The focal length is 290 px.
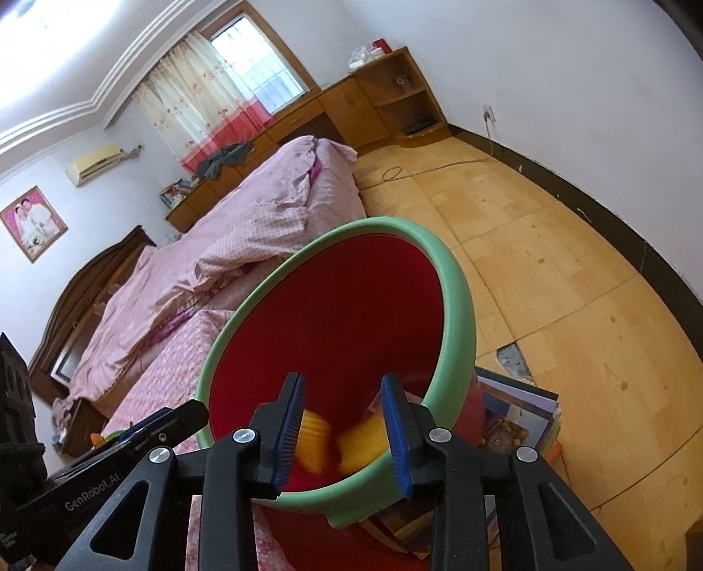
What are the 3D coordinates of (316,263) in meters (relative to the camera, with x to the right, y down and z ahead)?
(-0.036, -0.023, 0.303)

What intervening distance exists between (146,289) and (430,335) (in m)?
1.94

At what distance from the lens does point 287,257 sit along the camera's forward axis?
2.303ft

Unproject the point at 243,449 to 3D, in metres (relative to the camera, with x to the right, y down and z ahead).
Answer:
(-0.030, 0.045, 0.067)

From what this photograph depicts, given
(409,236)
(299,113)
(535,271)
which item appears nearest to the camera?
(409,236)

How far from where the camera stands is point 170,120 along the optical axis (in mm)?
2578

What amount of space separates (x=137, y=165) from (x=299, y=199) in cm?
357.7

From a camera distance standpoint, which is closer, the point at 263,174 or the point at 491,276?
the point at 491,276

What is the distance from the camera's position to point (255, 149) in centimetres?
270.7

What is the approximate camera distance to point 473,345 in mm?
146

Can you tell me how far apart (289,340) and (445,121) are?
7.357 ft

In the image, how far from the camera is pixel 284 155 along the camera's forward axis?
1.55 meters

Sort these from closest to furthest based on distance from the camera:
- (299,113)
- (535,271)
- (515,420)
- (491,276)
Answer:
(515,420), (535,271), (491,276), (299,113)

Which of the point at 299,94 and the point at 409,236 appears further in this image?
the point at 299,94

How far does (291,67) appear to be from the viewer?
250.6cm

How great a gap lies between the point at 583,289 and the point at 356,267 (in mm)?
774

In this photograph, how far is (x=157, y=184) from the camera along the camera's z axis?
3.09m

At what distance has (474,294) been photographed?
891 mm

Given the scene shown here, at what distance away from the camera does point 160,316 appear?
866 mm

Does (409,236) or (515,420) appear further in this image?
(515,420)

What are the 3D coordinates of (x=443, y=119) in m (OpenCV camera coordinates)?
(0.716, -1.310, 1.918)

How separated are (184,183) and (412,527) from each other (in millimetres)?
3958
